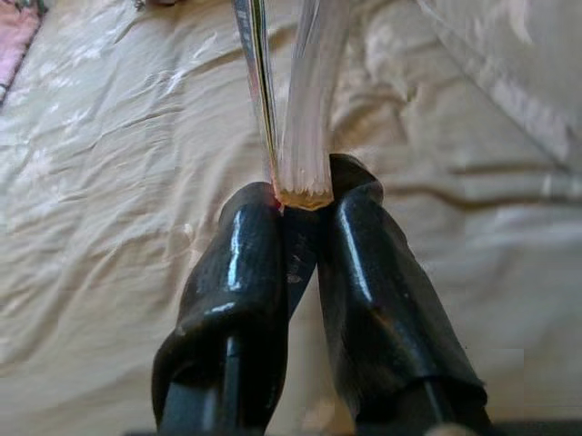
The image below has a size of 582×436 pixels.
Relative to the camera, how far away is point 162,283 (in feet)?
1.179

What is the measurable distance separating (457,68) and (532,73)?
11.5cm

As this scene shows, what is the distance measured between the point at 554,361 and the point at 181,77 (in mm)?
590

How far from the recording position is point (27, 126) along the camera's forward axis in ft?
2.162

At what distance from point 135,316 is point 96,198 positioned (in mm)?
203

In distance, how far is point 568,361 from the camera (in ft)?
0.721

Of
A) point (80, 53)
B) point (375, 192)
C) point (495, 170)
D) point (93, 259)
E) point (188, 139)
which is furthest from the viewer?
point (80, 53)

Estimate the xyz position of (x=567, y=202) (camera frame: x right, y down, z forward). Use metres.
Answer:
(0.216, -0.009, 0.275)

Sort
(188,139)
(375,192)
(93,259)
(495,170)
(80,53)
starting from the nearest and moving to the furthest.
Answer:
(375,192) → (495,170) → (93,259) → (188,139) → (80,53)

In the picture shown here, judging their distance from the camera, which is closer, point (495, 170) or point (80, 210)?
point (495, 170)

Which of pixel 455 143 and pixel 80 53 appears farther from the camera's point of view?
pixel 80 53

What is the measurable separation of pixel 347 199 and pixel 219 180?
360 millimetres

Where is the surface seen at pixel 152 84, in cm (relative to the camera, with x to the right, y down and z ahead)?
(-22.6, -21.9, 60.5)

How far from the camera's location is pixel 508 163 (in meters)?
0.310

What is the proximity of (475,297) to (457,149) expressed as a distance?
14.9 cm

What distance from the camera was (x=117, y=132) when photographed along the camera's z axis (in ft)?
1.821

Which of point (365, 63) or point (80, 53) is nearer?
point (365, 63)

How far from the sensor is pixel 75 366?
1.102 ft

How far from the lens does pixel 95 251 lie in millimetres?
415

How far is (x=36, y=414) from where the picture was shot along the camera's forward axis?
0.320 meters

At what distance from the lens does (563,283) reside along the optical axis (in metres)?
0.244

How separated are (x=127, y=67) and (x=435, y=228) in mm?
625

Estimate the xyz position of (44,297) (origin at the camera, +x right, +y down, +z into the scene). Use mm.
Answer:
(-269, 92, 400)
